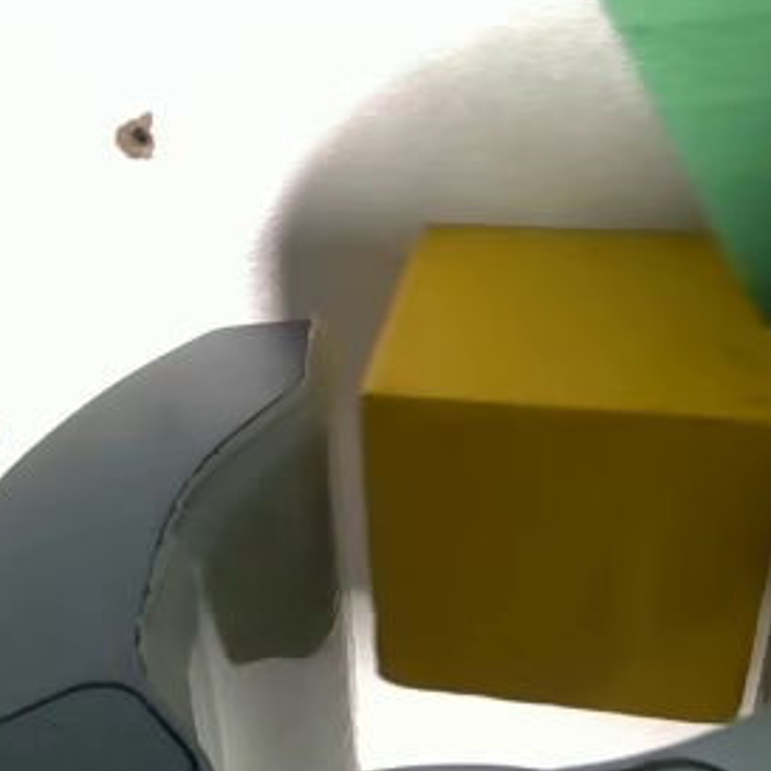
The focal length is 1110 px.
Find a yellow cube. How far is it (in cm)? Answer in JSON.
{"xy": [574, 402], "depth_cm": 9.9}
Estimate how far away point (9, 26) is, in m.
0.136
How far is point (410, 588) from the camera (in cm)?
11.2
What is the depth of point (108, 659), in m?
0.077
